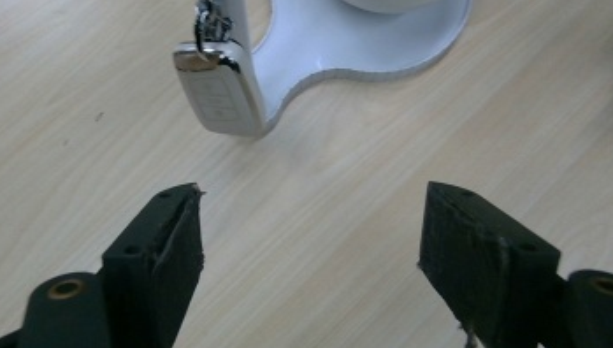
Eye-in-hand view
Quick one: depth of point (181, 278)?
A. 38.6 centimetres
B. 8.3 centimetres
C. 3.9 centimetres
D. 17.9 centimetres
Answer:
B.
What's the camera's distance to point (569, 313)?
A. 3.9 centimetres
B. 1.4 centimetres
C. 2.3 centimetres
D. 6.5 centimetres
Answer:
D.
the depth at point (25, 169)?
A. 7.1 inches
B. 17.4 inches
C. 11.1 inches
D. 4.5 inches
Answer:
C.
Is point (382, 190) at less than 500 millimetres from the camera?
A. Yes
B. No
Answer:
A.
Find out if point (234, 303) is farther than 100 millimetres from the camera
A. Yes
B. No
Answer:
A.
